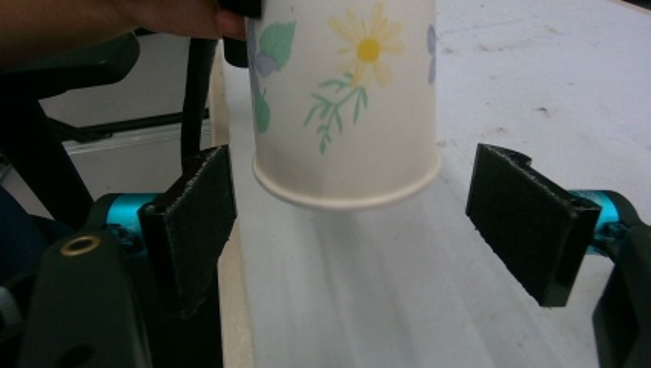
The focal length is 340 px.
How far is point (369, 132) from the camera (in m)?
0.108
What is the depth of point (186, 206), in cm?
7.7
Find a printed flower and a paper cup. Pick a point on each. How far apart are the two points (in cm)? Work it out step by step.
Printed flower: at (372, 40), depth ≈ 10.0 cm
Paper cup: at (343, 52), depth ≈ 10.0 cm
Difference in the image plane ≈ 0.9 cm
Depth difference = 10.0 - 10.0 = 0.0 cm
Distance = √(difference in the image plane² + depth difference²) = √(0.9² + 0.0²) = 0.9 cm
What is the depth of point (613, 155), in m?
0.235
